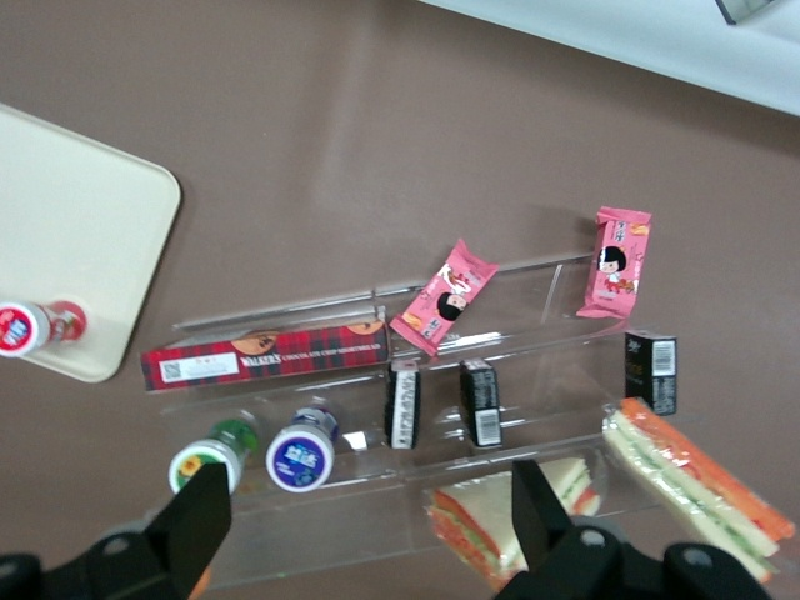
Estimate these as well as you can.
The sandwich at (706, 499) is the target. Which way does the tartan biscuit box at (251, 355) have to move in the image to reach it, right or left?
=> right
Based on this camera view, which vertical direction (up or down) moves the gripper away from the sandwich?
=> up
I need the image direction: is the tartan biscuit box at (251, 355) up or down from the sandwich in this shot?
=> up
